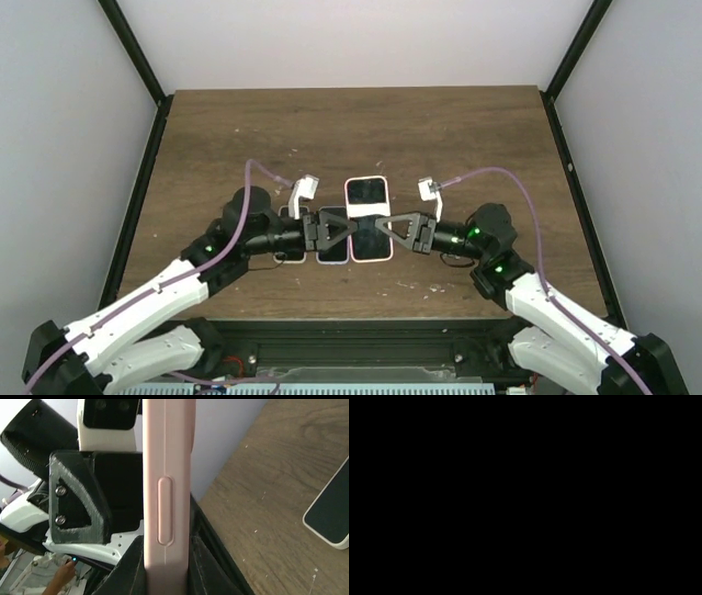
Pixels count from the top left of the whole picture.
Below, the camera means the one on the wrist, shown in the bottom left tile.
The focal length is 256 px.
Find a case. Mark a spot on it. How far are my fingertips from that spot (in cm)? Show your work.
Where the fingertips would meet: pixel (167, 551), depth ~ 9.5 cm
Case: pixel (168, 433), depth ~ 6.0 cm
Ahead = object depth - fingertip depth = 6.0 - 9.5 = -3.5 cm
Right of the fingertips ~ 0.0 cm
Down from the fingertips ~ -4.0 cm
Total distance = sqrt(ahead**2 + right**2 + down**2) = sqrt((-3.5)**2 + 0.0**2 + (-4.0)**2) = 5.3 cm
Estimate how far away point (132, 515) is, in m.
0.22
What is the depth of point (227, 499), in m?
0.60
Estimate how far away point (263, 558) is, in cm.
40.6
